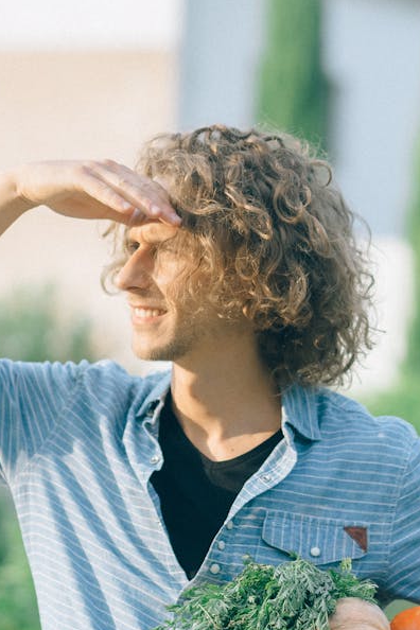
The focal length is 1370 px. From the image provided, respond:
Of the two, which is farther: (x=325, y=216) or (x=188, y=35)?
(x=188, y=35)

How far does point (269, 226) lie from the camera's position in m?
2.55

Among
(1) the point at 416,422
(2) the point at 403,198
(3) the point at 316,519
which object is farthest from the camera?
(2) the point at 403,198

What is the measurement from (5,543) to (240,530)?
22.8 ft

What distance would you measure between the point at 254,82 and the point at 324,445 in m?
15.9

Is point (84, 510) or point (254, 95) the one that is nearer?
point (84, 510)

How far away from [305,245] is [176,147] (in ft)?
1.03

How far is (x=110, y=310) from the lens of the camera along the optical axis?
16.9 metres

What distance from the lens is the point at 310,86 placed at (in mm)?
17718

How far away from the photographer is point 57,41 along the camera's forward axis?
17609mm

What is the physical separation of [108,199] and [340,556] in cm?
73

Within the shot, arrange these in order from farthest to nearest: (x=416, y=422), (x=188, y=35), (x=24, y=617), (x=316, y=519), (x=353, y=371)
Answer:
(x=188, y=35) → (x=416, y=422) → (x=24, y=617) → (x=353, y=371) → (x=316, y=519)

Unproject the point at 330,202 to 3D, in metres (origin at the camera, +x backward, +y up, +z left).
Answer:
(-2.76, 0.23, -0.24)

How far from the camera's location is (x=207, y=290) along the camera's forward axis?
2.48 metres

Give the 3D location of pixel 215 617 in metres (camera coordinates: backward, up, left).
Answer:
(-2.10, -0.47, -0.01)

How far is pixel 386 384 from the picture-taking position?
56.6ft

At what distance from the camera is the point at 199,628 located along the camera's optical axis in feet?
6.93

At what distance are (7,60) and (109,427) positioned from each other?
16.1 metres

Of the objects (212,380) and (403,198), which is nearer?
(212,380)

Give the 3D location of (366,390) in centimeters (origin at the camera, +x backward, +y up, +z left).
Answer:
(-1568, -87, -179)

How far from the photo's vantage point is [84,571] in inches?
95.8

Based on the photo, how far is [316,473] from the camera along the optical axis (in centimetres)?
241

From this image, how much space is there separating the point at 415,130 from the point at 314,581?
60.4 ft
